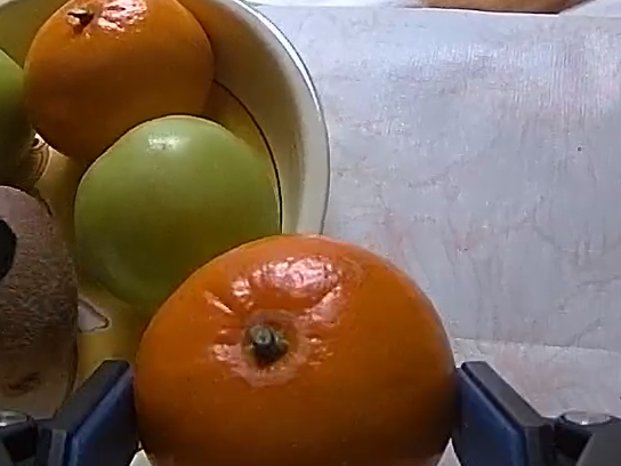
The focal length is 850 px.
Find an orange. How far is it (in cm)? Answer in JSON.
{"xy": [298, 369], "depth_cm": 12.0}
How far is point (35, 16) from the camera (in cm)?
30.8
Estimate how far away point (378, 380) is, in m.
0.12
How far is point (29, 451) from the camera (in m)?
0.10
